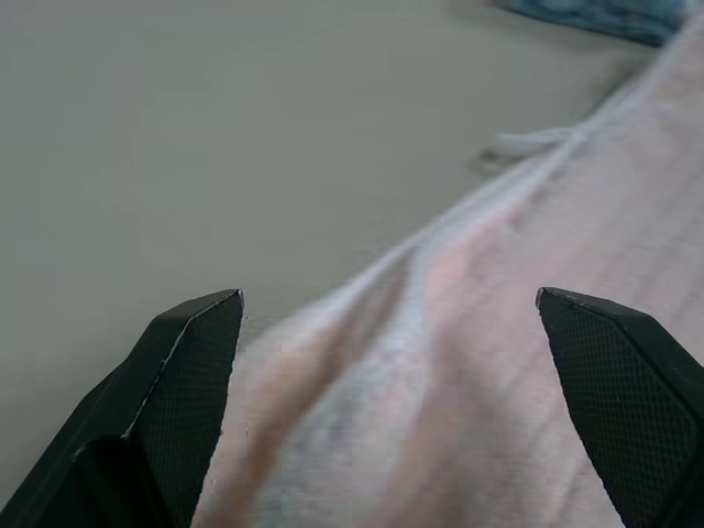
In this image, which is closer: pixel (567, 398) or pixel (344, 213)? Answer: Pixel (567, 398).
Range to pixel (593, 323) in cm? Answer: Approx. 8.1 centimeters.
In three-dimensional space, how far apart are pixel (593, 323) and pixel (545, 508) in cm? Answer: Approx. 4.9 centimeters.
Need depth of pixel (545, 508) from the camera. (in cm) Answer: Approx. 9.9 centimeters.
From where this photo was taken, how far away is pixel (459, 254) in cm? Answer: Approx. 15.5 centimeters.
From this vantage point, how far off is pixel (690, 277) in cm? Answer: Approx. 15.6 centimeters.
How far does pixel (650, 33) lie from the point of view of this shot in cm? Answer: Approx. 35.6 centimeters.
